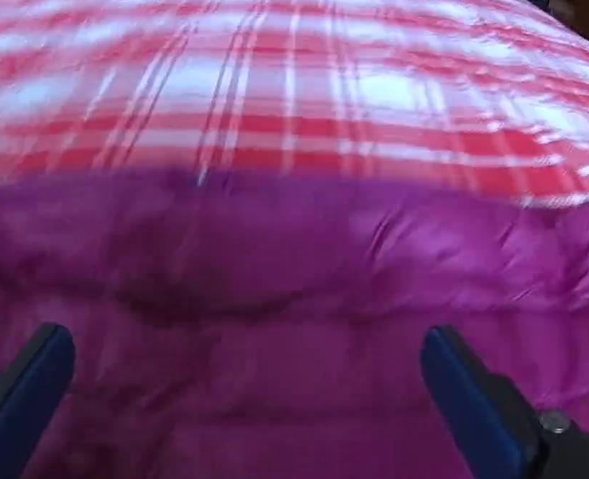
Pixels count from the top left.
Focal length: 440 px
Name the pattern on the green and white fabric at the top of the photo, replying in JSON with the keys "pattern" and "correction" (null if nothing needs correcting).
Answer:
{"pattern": "plaid", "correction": "The patterned fabric is red and white, not green and white."}
Depth of pixel (x=213, y=459) from the viewer?
Answer:
Approximately 13.0 centimetres.
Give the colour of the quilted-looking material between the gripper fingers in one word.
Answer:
Purple
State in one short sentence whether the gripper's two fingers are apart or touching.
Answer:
The gripper's two fingers are apart.
Which object lies further away from the lens, the jacket near (x=257, y=327) or pixel (x=160, y=9)?
Answer:
Pixel (x=160, y=9).
